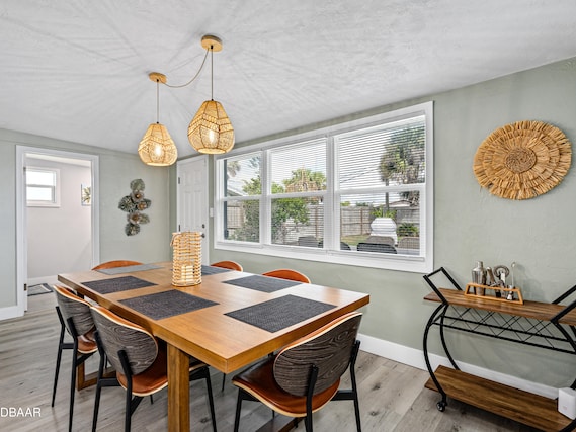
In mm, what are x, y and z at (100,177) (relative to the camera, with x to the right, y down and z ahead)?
(-2811, -576, 4396)

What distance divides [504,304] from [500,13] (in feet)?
5.47

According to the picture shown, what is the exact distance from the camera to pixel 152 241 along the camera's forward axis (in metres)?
5.03

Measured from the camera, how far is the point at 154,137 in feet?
7.47

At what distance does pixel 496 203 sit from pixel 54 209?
6.69m

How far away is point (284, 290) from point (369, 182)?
5.00 ft

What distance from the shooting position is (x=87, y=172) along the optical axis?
5.78 metres

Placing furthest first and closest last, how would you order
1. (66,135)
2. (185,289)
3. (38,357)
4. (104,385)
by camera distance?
(66,135) > (38,357) > (185,289) > (104,385)

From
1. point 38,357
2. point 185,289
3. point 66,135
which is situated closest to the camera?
point 185,289

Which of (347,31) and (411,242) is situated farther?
(411,242)

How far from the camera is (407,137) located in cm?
271

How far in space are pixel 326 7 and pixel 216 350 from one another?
5.51ft

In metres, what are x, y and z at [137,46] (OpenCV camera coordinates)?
(-0.96, -1.08, 1.86)

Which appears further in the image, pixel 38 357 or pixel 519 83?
pixel 38 357

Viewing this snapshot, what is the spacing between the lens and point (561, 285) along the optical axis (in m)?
1.97

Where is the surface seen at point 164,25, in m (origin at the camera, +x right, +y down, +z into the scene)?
(-0.70, -1.07, 1.66)

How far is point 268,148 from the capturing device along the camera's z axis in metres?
3.76

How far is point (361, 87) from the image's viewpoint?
241 cm

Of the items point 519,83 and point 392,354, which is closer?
point 519,83

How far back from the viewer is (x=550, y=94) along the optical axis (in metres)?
2.02

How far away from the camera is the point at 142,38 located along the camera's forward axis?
178cm

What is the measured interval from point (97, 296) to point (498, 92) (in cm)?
307

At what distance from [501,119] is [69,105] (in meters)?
3.79
